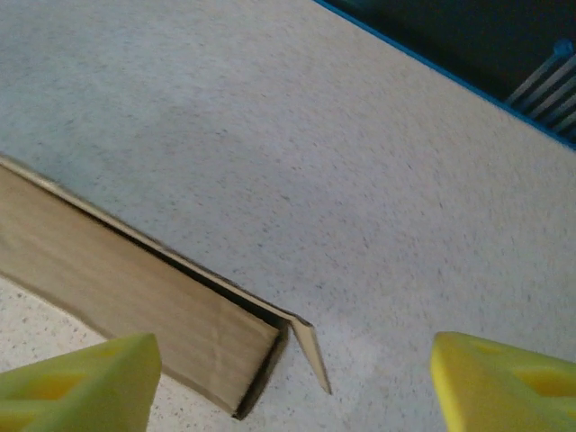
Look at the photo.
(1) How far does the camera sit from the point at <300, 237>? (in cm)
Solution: About 37.6 centimetres.
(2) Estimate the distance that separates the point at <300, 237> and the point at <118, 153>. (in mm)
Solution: About 219 millimetres.
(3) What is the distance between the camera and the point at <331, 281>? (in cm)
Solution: About 36.3 centimetres.
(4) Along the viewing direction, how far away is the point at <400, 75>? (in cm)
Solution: About 47.3 centimetres.
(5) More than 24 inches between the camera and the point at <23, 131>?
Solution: No.
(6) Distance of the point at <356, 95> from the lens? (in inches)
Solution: About 17.8 inches.
